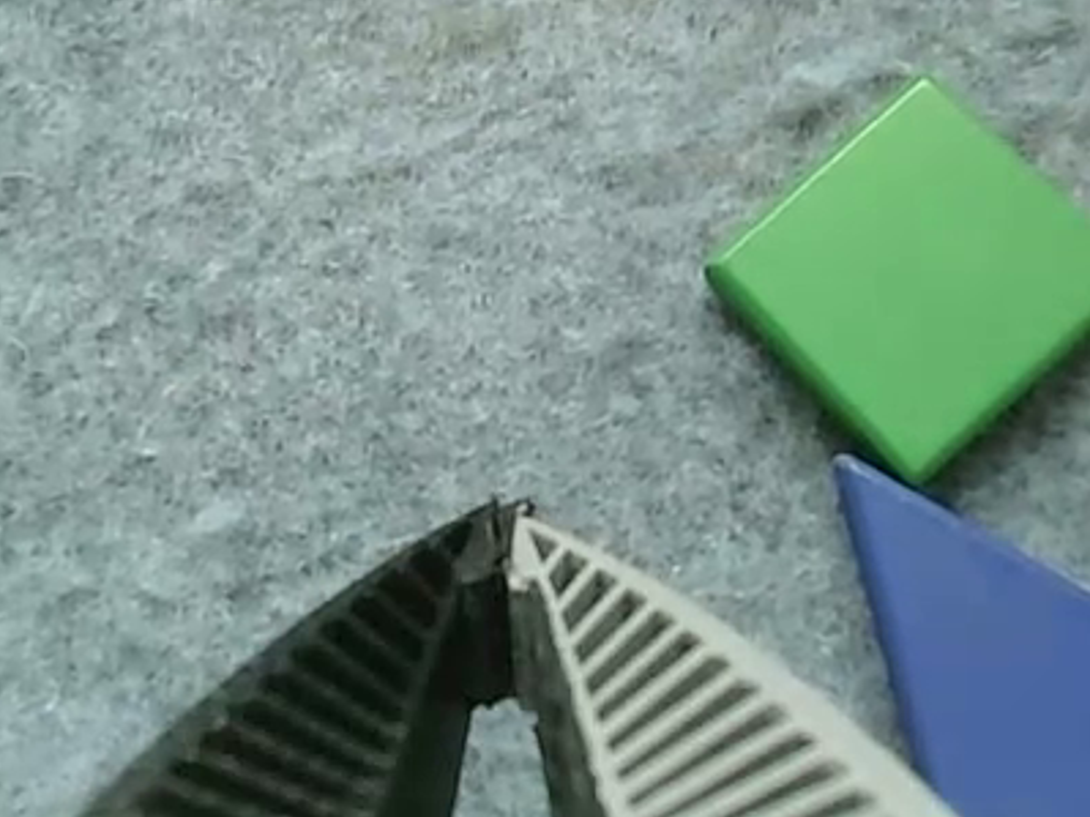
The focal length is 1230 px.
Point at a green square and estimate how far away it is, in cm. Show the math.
Position in the image: (930, 274)
Edges: (807, 389), (1033, 168)
Size in the image = sqrt((1033 - 807)^2 + (389 - 168)^2) = 316 px
Physical size: about 3.6 cm
Distance = focal length * physical size / size in the image = 1230 * 3.6 / 316 = 14.0 cm
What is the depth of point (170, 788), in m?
0.085
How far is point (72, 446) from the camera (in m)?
0.163
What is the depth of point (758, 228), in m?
0.143
